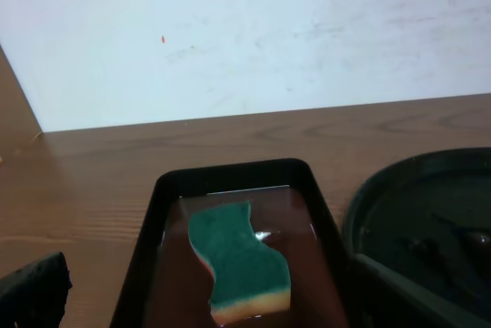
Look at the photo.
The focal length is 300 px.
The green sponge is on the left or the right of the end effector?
I'd say right.
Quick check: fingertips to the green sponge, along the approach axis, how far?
Looks like 119 millimeters.
